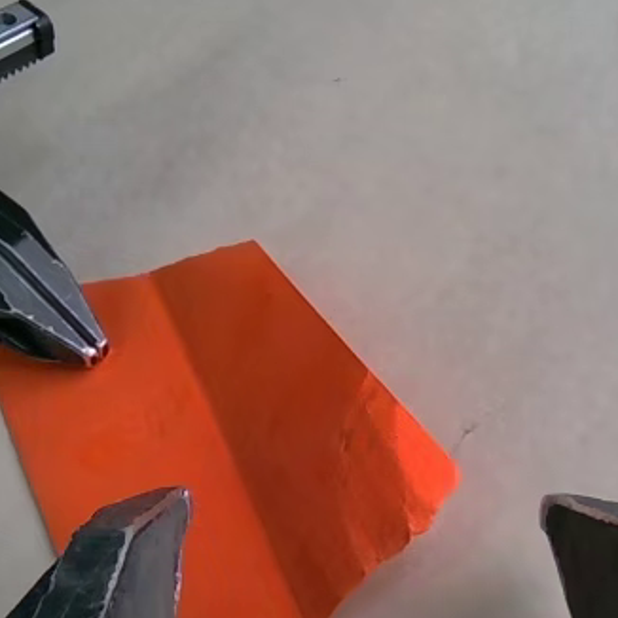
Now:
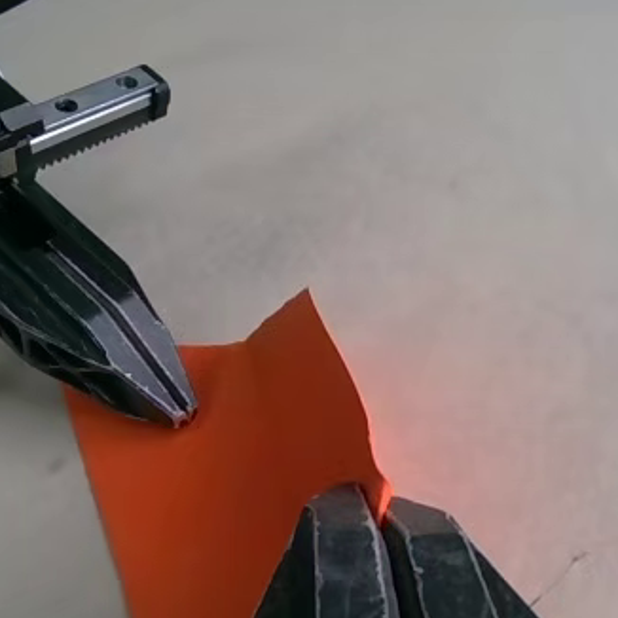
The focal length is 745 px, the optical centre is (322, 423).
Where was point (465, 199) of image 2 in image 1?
[351, 95]
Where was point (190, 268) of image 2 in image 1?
[90, 205]
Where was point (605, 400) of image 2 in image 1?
[492, 273]
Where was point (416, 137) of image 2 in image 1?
[302, 39]
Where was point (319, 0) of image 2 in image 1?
out of view
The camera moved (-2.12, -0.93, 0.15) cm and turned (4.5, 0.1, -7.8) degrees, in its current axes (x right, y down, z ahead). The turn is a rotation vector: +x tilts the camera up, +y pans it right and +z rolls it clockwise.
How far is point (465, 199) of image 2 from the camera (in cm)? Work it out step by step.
Match in image 1: (351, 95)
Lens distortion: small
Without the rotation = (351, 95) rotated by (-4.5, -0.1, 7.8) degrees = (388, 169)
Disparity in x = 388 − 465 = -77 px
Pixels from centre = 388 − 322 = 66 px
Depth = (focal length × move right − pixels from centre × move ahead) / disparity = (745 × (-2.12) − 66 × 0.15) / (-77) = (-1579.4 − 9.9) / (-77) = -1589.3 / (-77) = 20.6 cm
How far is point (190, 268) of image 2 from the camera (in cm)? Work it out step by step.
Match in image 1: (90, 205)
Lens distortion: small
Without the rotation = (90, 205) rotated by (-4.5, -0.1, 7.8) degrees = (121, 238)
Disparity in x = 121 − 190 = -69 px
Pixels from centre = 121 − 322 = -201 px
Depth = (focal length × move right − pixels from centre × move ahead) / disparity = (745 × (-2.12) − (-201) × 0.15) / (-69) = (-1579.4 − (-30.15)) / (-69) = -1549.25 / (-69) = 22.5 cm
